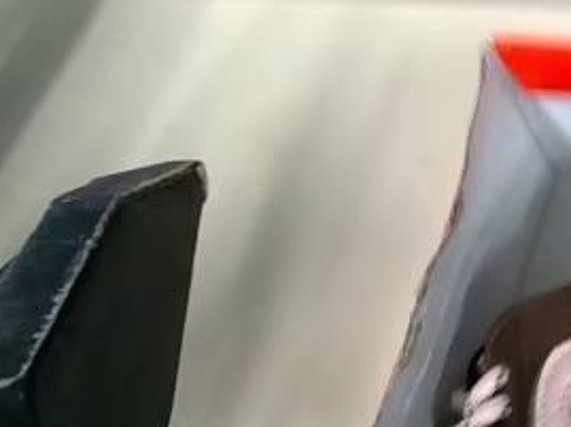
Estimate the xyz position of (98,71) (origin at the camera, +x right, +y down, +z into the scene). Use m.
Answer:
(-0.094, -0.073, 0.438)

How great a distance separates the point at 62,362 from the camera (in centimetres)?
6.6

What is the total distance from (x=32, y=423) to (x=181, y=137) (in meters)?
0.331

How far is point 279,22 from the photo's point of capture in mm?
396

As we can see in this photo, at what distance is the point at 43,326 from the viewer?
0.066m

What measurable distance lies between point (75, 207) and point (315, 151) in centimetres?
27.2

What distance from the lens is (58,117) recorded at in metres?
0.434

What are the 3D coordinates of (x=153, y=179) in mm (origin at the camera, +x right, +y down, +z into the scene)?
(-14, -4, 90)

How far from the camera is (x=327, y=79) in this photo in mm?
364

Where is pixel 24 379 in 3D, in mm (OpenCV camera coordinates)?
(-18, 12, 63)

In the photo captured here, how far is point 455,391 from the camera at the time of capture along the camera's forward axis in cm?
22.4

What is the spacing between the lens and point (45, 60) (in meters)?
0.459

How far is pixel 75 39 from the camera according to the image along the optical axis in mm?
458

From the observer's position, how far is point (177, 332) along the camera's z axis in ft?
0.307
